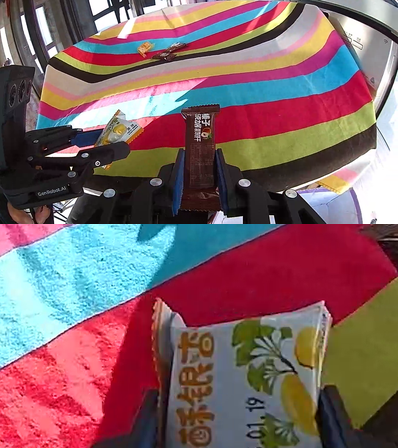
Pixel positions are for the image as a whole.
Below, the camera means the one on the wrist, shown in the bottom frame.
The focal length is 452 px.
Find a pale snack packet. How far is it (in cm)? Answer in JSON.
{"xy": [245, 405], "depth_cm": 10.1}
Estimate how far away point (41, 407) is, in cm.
16.0
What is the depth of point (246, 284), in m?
0.221
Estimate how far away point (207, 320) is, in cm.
20.1
